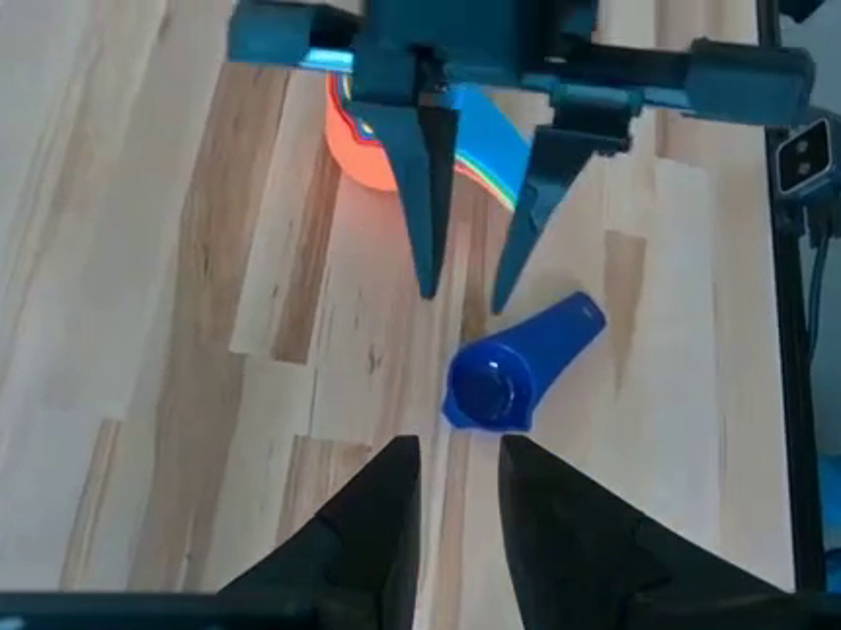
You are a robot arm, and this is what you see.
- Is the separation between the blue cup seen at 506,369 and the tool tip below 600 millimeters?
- yes
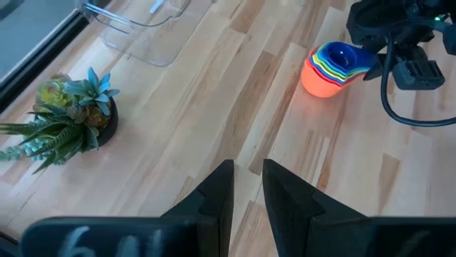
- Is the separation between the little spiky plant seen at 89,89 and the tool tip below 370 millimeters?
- yes
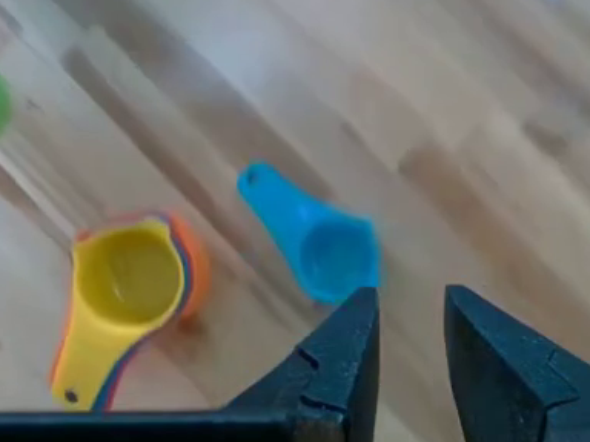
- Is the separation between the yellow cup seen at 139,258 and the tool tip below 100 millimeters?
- no
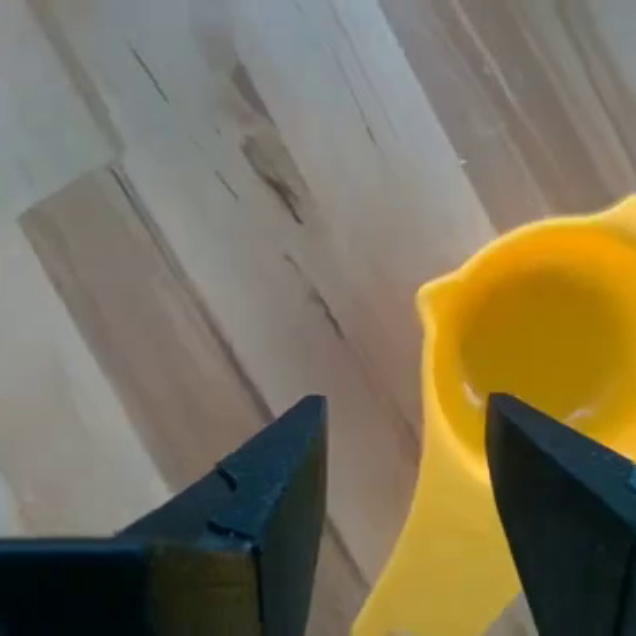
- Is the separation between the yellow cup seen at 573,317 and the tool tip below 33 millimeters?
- no
